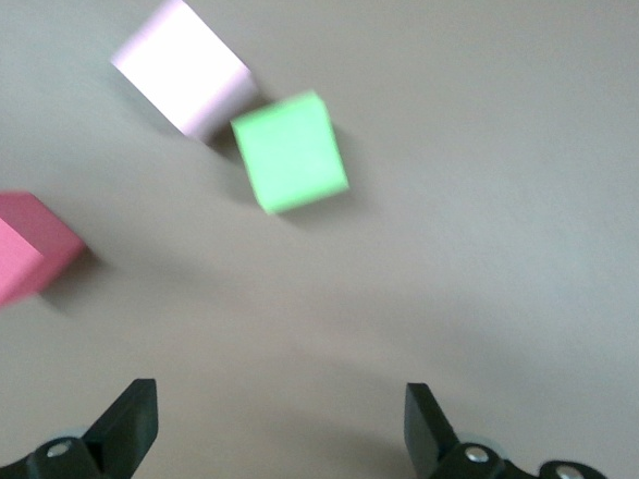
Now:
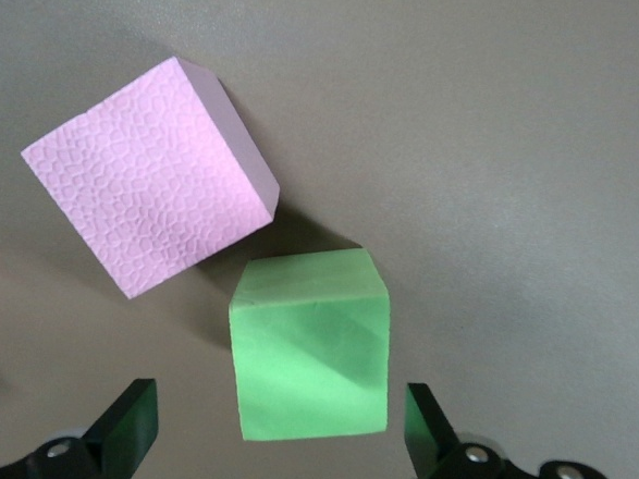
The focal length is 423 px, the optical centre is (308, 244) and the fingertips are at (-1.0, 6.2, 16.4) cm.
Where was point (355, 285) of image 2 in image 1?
[303, 100]
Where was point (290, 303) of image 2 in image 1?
[269, 116]
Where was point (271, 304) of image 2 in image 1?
[260, 119]
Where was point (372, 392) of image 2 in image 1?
[329, 158]
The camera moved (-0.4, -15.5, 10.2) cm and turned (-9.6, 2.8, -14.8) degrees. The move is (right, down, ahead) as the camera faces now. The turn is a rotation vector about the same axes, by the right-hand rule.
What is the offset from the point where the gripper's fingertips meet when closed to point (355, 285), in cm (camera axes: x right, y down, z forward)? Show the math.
In image 1: (303, 100)
Lens distortion: small
Without the rotation = (303, 100) rotated by (9.6, -2.8, 14.8) degrees = (331, 17)
Parallax in y = 17 - 285 = -268 px
Pixels from centre = 17 - 244 = -227 px
Depth = (focal length · move down - pixels from centre · move ahead) / parallax = (423 · (-15.5) - (-227) · 10.2) / (-268) = (-6556.5 - (-2315.4)) / (-268) = -4241.1 / (-268) = 15.8 cm
Right of the camera = (x - centre x) · depth / focal length = (355 - 308) · 15.8 / 423 = 1.8 cm
Down from the camera = (y - centre y) · depth / focal length = (285 - 244) · 15.8 / 423 = 1.5 cm
Offset = (right, down, depth) - fingertips = (1.8, 1.5, 15.8) - (-1.0, 6.2, 16.4) = (2.8, -4.7, -0.6) cm
Would closing now pinch that exact spot? no
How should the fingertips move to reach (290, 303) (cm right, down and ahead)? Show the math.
In image 1: (269, 116)
Lens distortion: small
Without the rotation = (269, 116) rotated by (9.6, -2.8, 14.8) degrees = (291, 25)
Parallax in y = 25 - 303 = -278 px
Pixels from centre = 25 - 244 = -219 px
Depth = (focal length · move down - pixels from centre · move ahead) / parallax = (423 · (-15.5) - (-219) · 10.2) / (-278) = (-6556.5 - (-2233.8)) / (-278) = -4322.7 / (-278) = 15.5 cm
Right of the camera = (x - centre x) · depth / focal length = (290 - 308) · 15.5 / 423 = -0.7 cm
Down from the camera = (y - centre y) · depth / focal length = (303 - 244) · 15.5 / 423 = 2.2 cm
Offset = (right, down, depth) - fingertips = (-0.7, 2.2, 15.5) - (-1.0, 6.2, 16.4) = (0.3, -4.0, -0.9) cm
Would closing now pinch that exact spot? no
